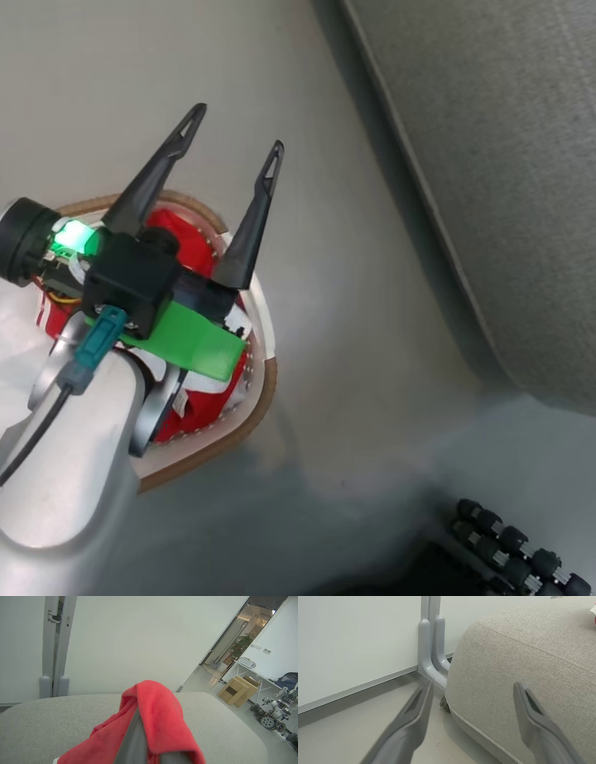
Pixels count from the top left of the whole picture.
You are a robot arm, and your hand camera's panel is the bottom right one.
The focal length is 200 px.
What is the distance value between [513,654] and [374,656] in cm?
39.3

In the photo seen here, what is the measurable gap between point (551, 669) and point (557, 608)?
8.53 inches

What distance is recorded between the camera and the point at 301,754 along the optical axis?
484 mm

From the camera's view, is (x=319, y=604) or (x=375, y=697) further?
(x=375, y=697)

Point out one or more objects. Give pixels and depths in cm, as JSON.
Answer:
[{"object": "white wall", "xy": [307, 617], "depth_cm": 42.2}]

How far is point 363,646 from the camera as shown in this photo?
1.761 feet

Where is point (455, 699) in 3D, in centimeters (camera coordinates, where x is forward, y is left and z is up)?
(46.9, -2.1, -4.4)

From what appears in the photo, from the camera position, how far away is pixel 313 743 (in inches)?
20.15

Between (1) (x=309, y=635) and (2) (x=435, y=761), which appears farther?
(2) (x=435, y=761)

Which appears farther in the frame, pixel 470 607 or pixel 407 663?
pixel 470 607

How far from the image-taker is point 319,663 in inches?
18.97

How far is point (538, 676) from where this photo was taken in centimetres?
31.1

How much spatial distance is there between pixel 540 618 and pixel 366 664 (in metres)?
0.45

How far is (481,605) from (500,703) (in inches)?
21.37

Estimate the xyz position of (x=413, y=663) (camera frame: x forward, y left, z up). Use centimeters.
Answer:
(68.7, 11.0, 5.5)

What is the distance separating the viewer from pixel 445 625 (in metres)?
0.71

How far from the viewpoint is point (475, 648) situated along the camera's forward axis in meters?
0.39

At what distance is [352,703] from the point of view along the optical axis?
637 mm
